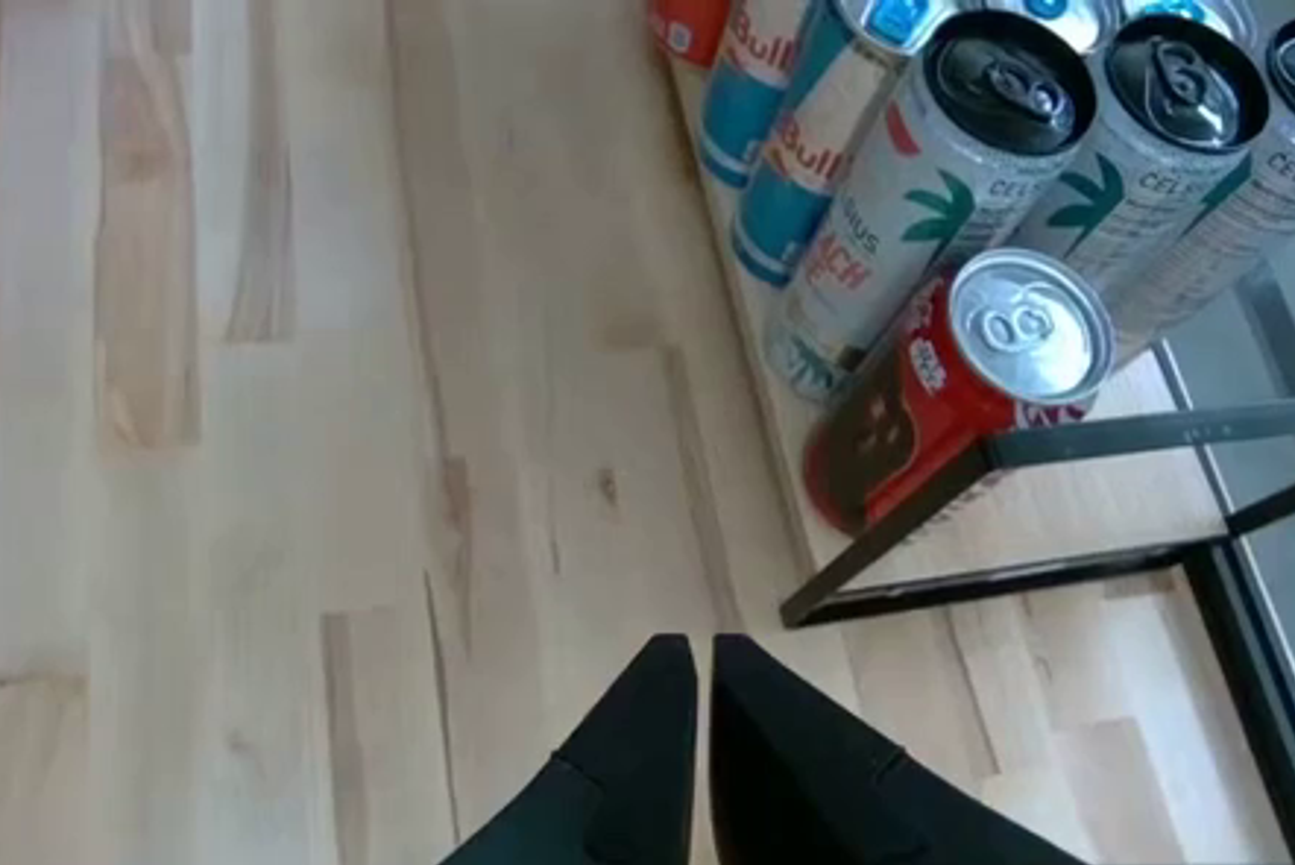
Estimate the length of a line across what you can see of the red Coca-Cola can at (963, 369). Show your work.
Physical size ~ 11.7 cm
Opposite edges: (807, 451), (1098, 300)
Size in the image = sqrt((1098 - 807)**2 + (451 - 300)**2) = 328 px
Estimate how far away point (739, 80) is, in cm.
39.5
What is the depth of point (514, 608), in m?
0.406
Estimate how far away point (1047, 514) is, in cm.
41.1
